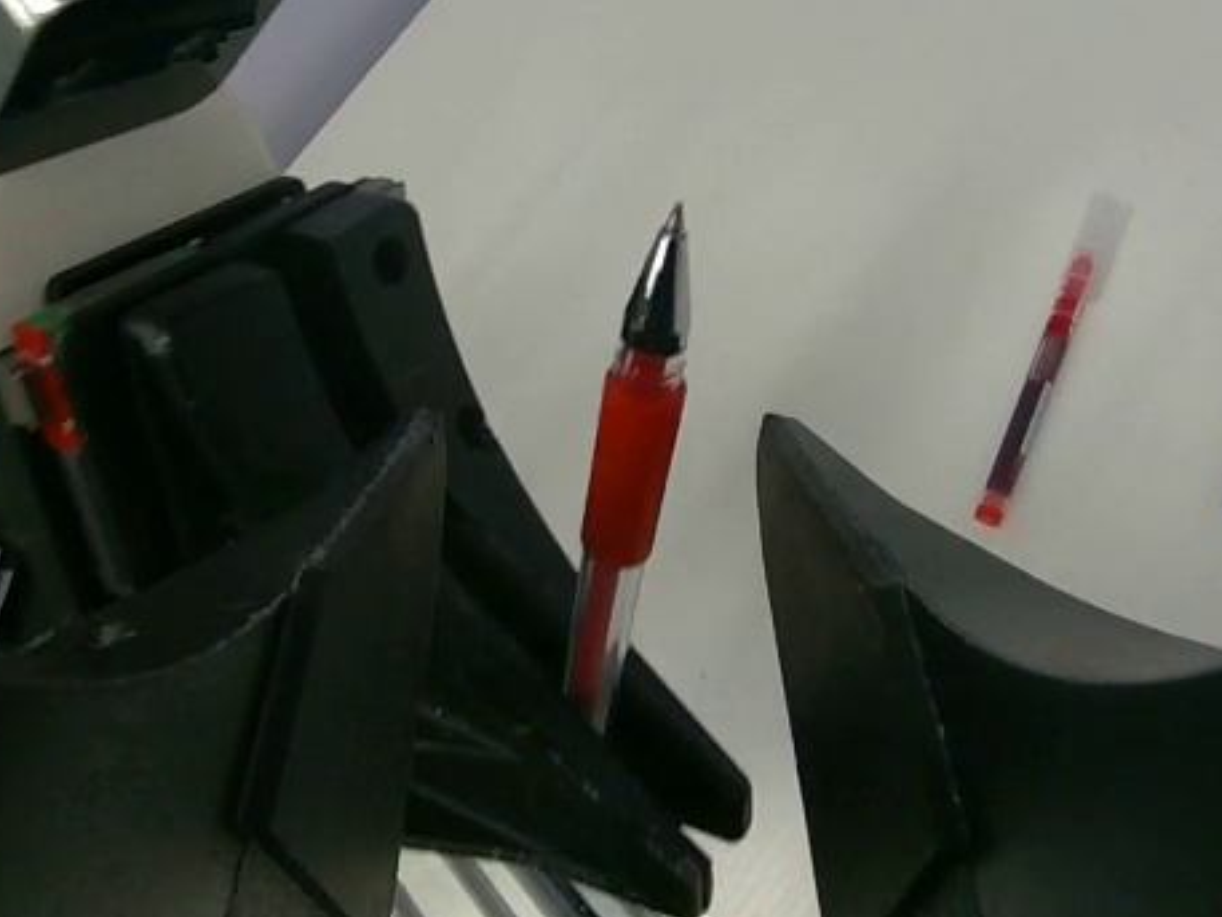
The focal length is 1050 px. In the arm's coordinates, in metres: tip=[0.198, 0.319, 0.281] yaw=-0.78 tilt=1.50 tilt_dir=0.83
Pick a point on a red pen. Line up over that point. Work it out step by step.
Red pen: pixel (645, 375)
Spot straight below the gripper: (1005, 778)
Error right in the picture: about 0.018 m (measured in the arm's xy plane; from this camera angle, the point appears left of the landing spot)
Error up in the picture: about -0.005 m (measured in the arm's xy plane; from this camera angle, the point appears above the landing spot)
Picture right, in the arm's axes = (cos(yaw), sin(yaw)) = (cos(-0.78), sin(-0.78)) = (0.711, -0.703)
Picture up, in the arm's axes = (-sin(yaw), cos(yaw)) = (0.703, 0.711)
Move = error right * picture right + error up * picture up = 0.018 * (0.711, -0.703) + (-0.005) * (0.703, 0.711) = (0.009, -0.016) m
Goal = tip + move = (0.198, 0.319) + (0.009, -0.016) = (0.207, 0.303) m
Distance to move = sqrt(0.009^2 + (-0.016)^2) = 0.018 m
Lined up before the move (within 0.02 m)? 0.018 < 0.02, so yes
